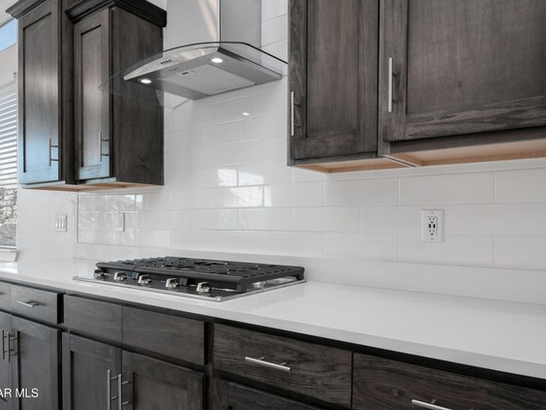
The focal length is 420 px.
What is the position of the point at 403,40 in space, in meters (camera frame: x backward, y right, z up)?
(-1.25, 0.40, 0.50)

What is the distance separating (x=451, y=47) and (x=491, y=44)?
0.10 metres

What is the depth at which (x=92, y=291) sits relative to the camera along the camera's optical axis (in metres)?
1.67

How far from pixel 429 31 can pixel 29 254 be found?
132 inches

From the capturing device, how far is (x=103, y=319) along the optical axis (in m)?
1.63

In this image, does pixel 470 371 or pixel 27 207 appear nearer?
pixel 470 371

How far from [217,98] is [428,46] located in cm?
129

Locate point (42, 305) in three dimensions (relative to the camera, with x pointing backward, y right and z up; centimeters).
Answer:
(-193, -106, -46)

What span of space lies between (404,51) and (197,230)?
57.6 inches

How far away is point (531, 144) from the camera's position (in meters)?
1.19

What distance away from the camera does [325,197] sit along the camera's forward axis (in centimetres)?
182

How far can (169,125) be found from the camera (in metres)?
2.49

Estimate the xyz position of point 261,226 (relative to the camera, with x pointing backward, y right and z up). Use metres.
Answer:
(-2.04, -0.05, -0.10)

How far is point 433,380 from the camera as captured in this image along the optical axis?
893 millimetres

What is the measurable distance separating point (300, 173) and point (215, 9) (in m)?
0.80

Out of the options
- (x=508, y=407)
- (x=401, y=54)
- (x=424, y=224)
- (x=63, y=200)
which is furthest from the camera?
(x=63, y=200)

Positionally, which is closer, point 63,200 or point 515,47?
point 515,47

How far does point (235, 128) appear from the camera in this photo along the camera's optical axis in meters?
2.15

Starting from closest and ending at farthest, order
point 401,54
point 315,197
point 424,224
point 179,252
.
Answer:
1. point 401,54
2. point 424,224
3. point 315,197
4. point 179,252

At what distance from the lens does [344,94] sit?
1.41 meters

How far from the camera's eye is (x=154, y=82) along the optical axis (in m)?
2.03

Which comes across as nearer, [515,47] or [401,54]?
[515,47]

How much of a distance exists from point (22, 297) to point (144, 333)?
966 millimetres
